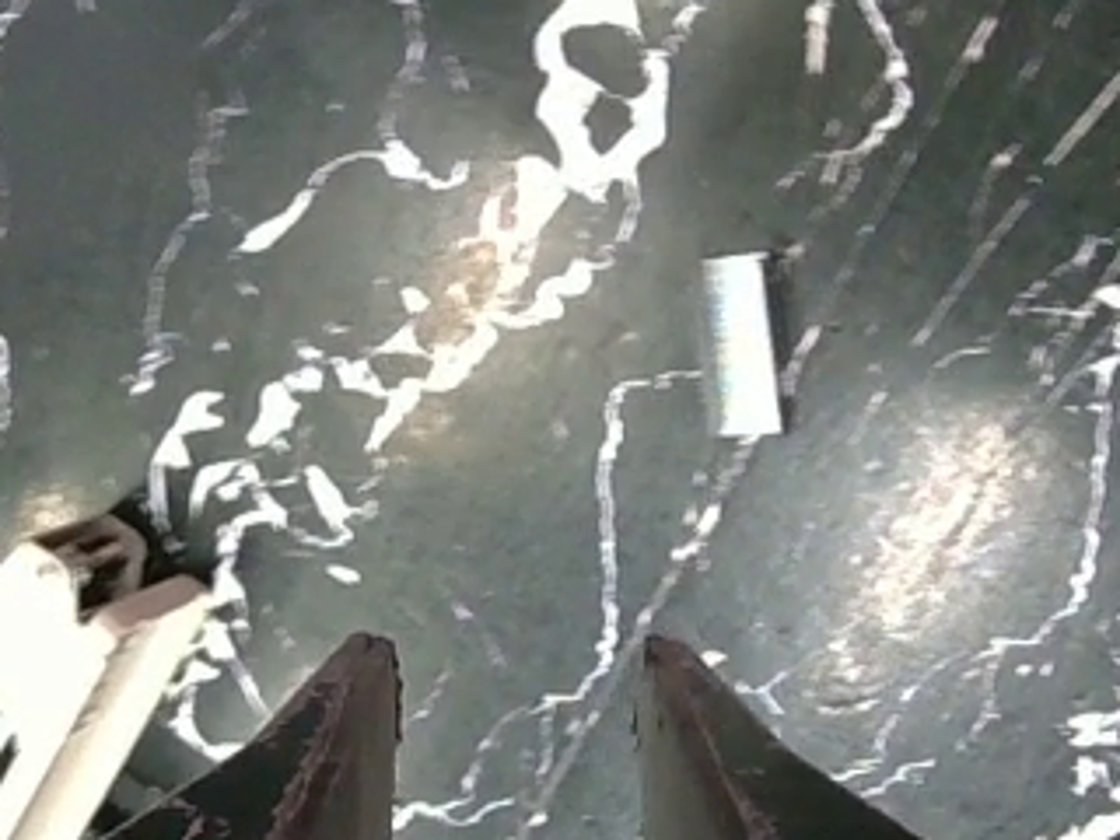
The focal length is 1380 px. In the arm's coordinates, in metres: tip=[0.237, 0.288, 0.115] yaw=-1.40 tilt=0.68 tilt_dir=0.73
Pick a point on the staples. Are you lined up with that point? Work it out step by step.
Staples: pixel (736, 341)
Going straight down, the gripper lands at: (765, 443)
Error right in the picture ≈ -0.005 m
Error up in the picture ≈ 0.018 m
Picture right, in the arm's axes = (cos(yaw), sin(yaw)) = (cos(-1.40), sin(-1.40)) = (0.170, -0.985)
Picture up, in the arm's axes = (-sin(yaw), cos(yaw)) = (0.985, 0.170)
Move = error right × picture right + error up × picture up = -0.005 × (0.170, -0.985) + 0.018 × (0.985, 0.170) = (0.017, 0.008) m
Goal = tip + move = (0.237, 0.288) + (0.017, 0.008) = (0.254, 0.296) m
Distance to move = √(0.017² + 0.008²) = 0.019 m
Lined up (within 0.02 m)? 0.019 < 0.02, so yes
